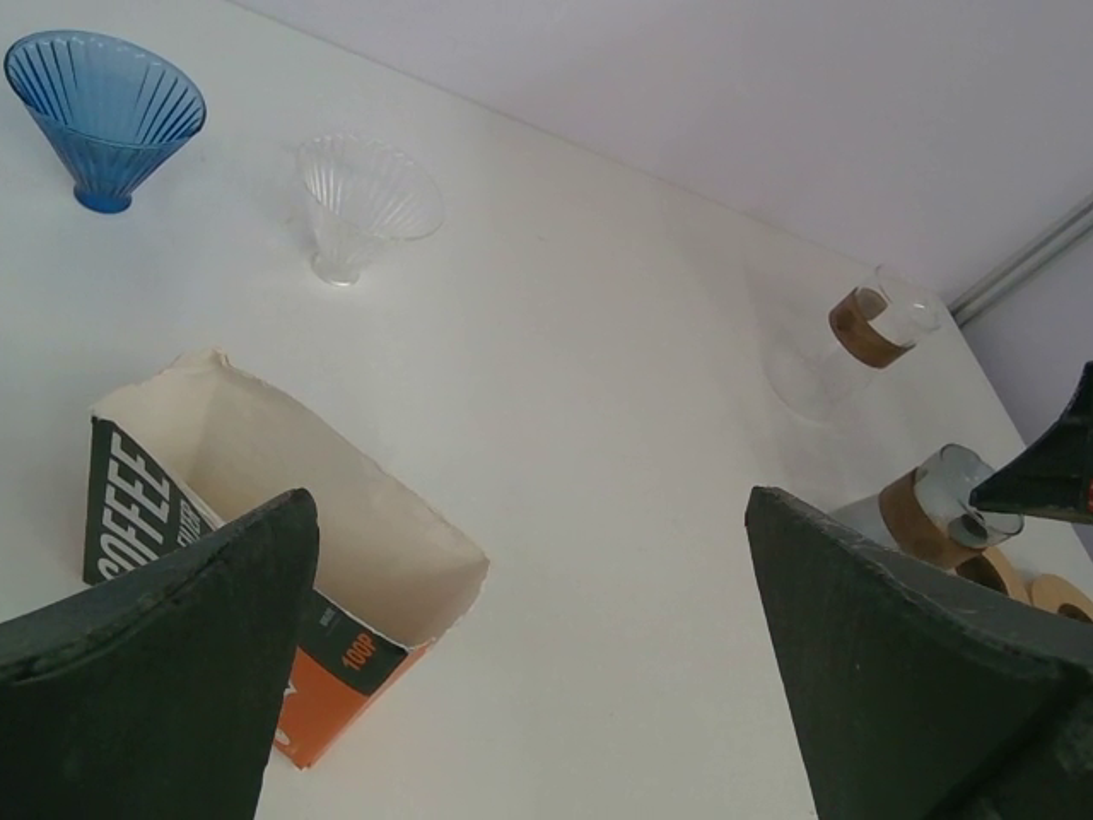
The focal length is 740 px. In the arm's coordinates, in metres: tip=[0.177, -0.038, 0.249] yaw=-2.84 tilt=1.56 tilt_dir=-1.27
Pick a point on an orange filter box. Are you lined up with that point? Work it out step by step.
Orange filter box: at (207, 443)
Spot straight below the gripper: (284, 767)
Offset right in the image: about -0.068 m
Offset up in the image: about 0.094 m
Image right, in the arm's axes = (cos(yaw), sin(yaw)) = (cos(-2.84), sin(-2.84)) = (-0.955, -0.297)
Image up, in the arm's axes = (-sin(yaw), cos(yaw)) = (0.297, -0.955)
Move = offset right * image right + offset up * image up = -0.068 * (-0.955, -0.297) + 0.094 * (0.297, -0.955) = (0.093, -0.070) m
Goal = tip + move = (0.177, -0.038) + (0.093, -0.070) = (0.270, -0.108) m
Distance to move = sqrt(0.093^2 + (-0.070)^2) = 0.116 m
Lined up (within 0.02 m)? 0.116 >= 0.02, so no
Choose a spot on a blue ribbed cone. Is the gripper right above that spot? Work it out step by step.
Blue ribbed cone: at (116, 103)
Spot straight below the gripper: (284, 767)
Offset right in the image: about -0.177 m
Offset up in the image: about 0.324 m
Image right, in the arm's axes = (cos(yaw), sin(yaw)) = (cos(-2.84), sin(-2.84)) = (-0.955, -0.297)
Image up, in the arm's axes = (-sin(yaw), cos(yaw)) = (0.297, -0.955)
Move = offset right * image right + offset up * image up = -0.177 * (-0.955, -0.297) + 0.324 * (0.297, -0.955) = (0.265, -0.257) m
Goal = tip + move = (0.177, -0.038) + (0.265, -0.257) = (0.442, -0.295) m
Distance to move = sqrt(0.265^2 + (-0.257)^2) = 0.369 m
Lined up (within 0.02 m)? 0.369 >= 0.02, so no
